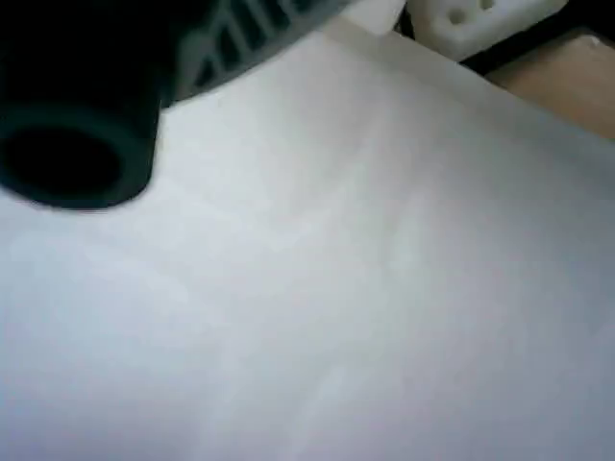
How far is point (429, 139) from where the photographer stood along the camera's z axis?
0.201 meters

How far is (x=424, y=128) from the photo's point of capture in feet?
0.655

